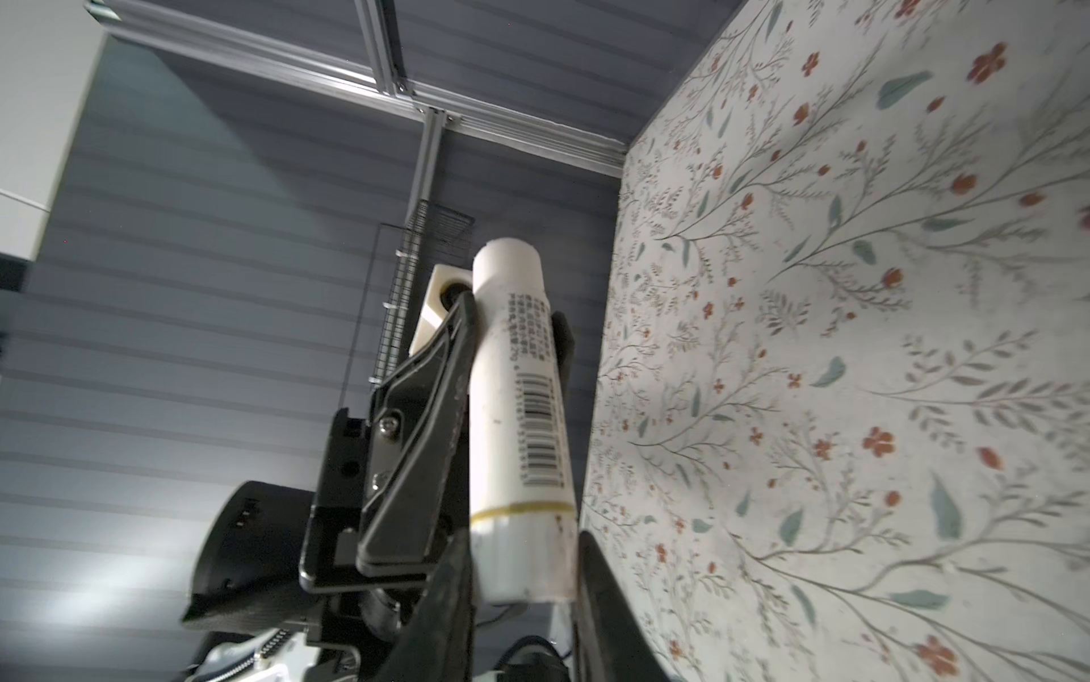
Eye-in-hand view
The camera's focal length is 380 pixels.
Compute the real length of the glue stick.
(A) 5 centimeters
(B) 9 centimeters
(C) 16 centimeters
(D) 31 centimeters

(B)

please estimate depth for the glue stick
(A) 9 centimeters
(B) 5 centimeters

(A)

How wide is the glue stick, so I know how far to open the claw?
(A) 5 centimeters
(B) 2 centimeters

(B)

